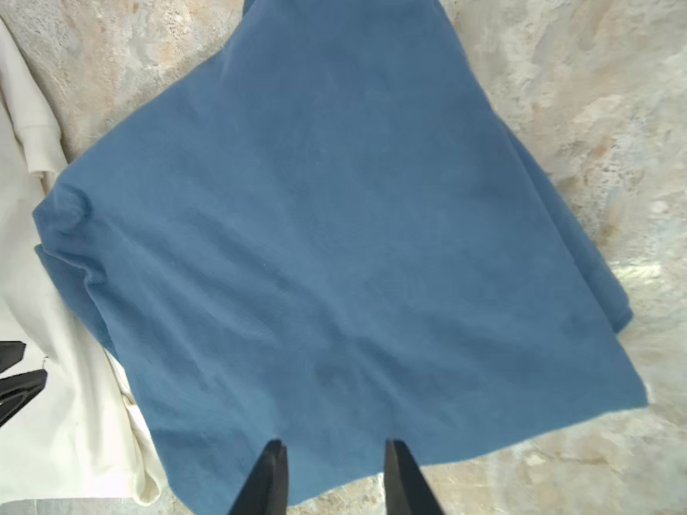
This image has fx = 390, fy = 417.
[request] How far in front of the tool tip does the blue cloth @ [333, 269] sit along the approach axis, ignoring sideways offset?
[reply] Around 0.098 meters.
